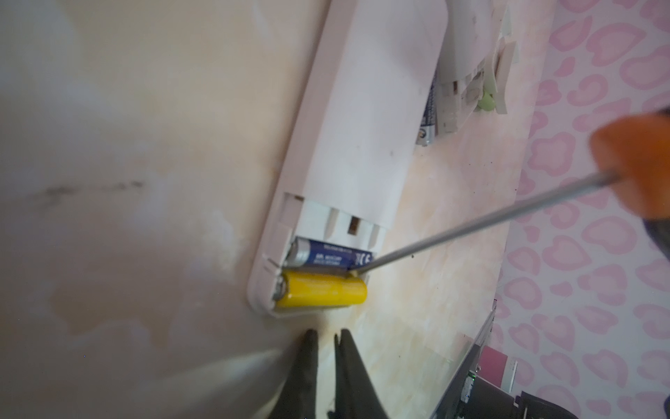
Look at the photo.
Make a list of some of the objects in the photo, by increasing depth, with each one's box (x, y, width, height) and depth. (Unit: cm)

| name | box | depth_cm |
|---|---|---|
| blue battery | [284, 237, 88, 32] | 7.0 |
| white plastic part | [247, 0, 201, 317] | 7.3 |
| yellow battery | [275, 271, 92, 37] | 7.4 |
| white plastic part | [435, 0, 59, 134] | 12.1 |

